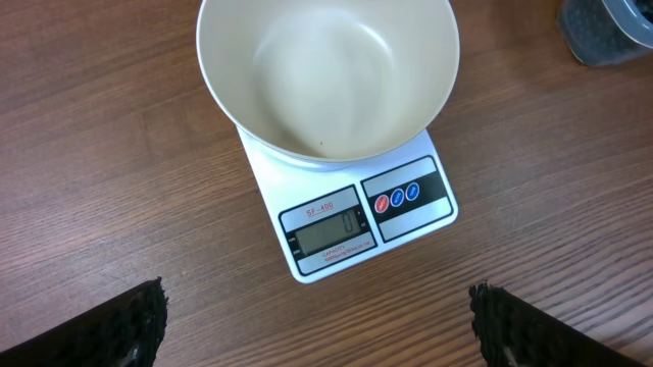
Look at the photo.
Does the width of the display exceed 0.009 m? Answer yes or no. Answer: Yes
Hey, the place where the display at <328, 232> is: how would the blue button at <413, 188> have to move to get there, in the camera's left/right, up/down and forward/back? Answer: Left by 0.073 m, down by 0.036 m, back by 0.010 m
